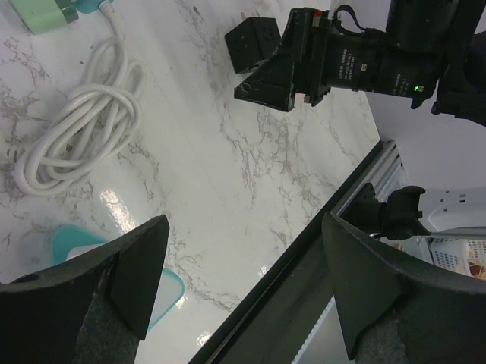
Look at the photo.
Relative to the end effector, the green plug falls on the left.
